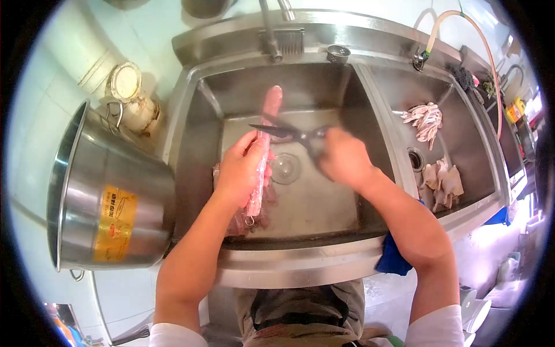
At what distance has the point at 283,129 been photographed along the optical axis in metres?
0.30

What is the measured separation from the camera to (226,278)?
0.46 meters

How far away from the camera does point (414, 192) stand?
30.6 cm

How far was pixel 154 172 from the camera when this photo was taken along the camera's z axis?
0.27 meters

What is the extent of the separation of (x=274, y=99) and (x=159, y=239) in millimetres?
303

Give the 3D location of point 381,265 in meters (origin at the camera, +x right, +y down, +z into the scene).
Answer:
(0.199, 0.186, 0.263)

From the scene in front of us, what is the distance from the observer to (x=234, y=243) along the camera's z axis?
1.626 ft

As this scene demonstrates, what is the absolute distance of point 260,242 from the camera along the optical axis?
1.608 ft

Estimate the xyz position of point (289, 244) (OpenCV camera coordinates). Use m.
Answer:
(0.033, 0.223, 0.497)

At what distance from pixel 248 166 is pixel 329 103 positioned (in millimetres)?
483

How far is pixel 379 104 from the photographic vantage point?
1.293ft

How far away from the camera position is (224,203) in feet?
0.84

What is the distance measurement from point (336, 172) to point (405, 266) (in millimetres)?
248

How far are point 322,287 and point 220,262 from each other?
320 millimetres

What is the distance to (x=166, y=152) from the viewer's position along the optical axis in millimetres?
391

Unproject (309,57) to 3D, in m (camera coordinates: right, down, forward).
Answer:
(0.098, -0.352, 0.479)

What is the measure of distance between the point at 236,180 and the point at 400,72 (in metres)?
0.73
